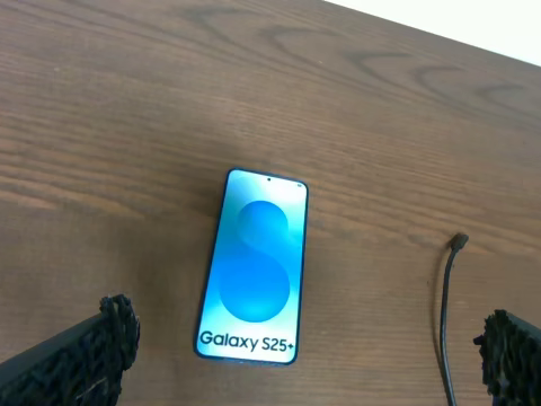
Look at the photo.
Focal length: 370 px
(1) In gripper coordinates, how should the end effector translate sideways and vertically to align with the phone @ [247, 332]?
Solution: It's 4.5 centimetres left and 13.0 centimetres down in the gripper's frame.
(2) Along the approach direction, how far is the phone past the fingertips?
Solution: Around 12.8 centimetres to go.
